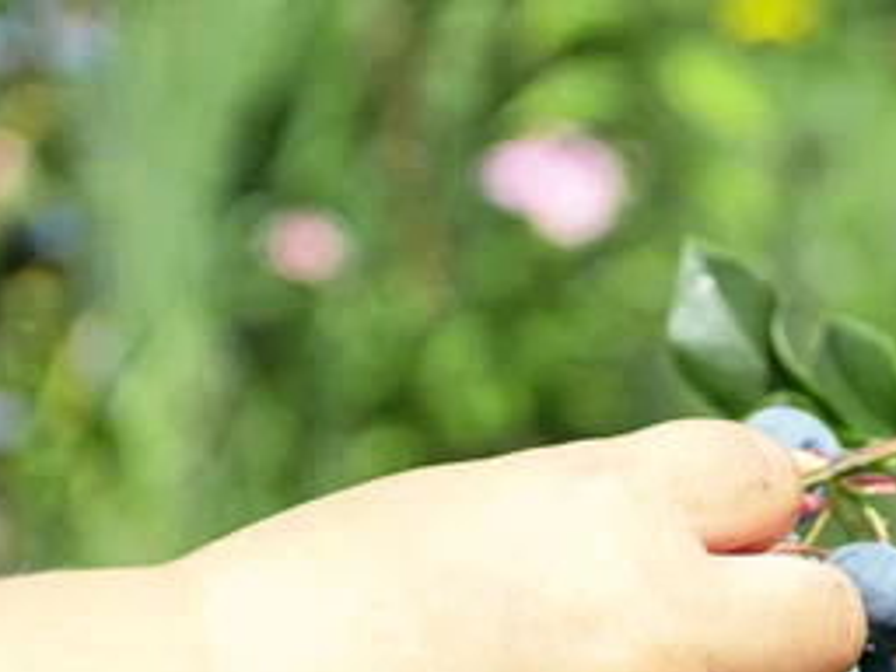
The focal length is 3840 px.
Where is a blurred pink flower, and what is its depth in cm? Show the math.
Pixel: (558, 183)
Edge pixels: (481, 166), (624, 201)
Size in the image = √((624 − 481)² + (201 − 166)²) = 147 px
Actual size ≈ 4.7 cm
Depth = focal length × actual size / size in the image = 3840 × 4.7 / 147 = 122.8 cm
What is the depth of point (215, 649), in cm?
43.5
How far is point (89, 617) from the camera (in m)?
0.44
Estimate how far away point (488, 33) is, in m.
1.30
